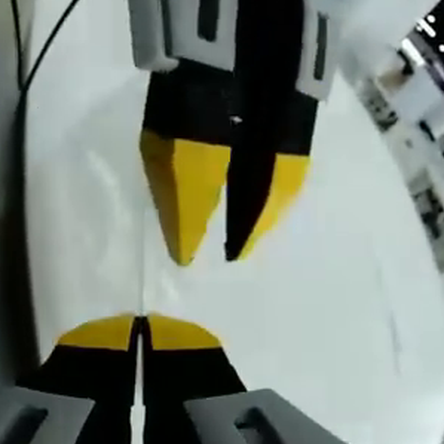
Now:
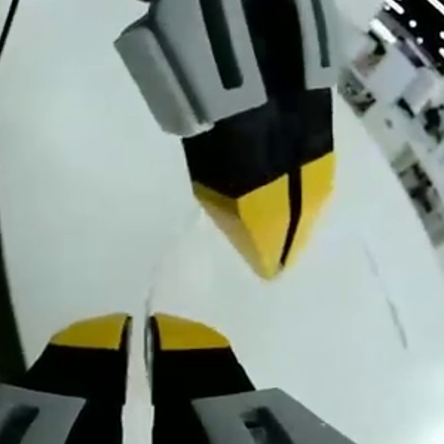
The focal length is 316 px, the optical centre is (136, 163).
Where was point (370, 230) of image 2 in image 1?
[381, 247]
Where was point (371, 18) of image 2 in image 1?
[403, 37]
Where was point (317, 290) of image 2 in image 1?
[327, 298]
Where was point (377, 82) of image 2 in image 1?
[402, 102]
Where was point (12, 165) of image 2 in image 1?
[46, 139]
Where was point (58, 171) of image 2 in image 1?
[92, 150]
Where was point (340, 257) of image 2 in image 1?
[352, 269]
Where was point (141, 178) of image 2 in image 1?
hidden
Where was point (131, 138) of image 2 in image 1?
hidden
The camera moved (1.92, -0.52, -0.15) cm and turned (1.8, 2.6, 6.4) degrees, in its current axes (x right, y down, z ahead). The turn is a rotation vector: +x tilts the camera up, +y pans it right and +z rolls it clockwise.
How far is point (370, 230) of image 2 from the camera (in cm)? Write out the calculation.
Match in image 1: (381, 247)
Lens distortion: too large to triangulate
Estimated depth: about 51.0 cm
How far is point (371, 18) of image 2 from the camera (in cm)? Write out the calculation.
Match in image 1: (403, 37)
Lens distortion: too large to triangulate
Estimated depth: about 207.7 cm
